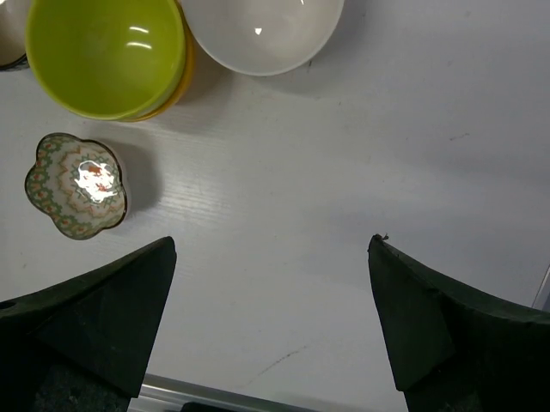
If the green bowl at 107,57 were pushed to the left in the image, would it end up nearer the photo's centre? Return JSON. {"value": "no"}
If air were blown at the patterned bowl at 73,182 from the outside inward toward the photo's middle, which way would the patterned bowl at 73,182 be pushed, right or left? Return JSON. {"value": "right"}
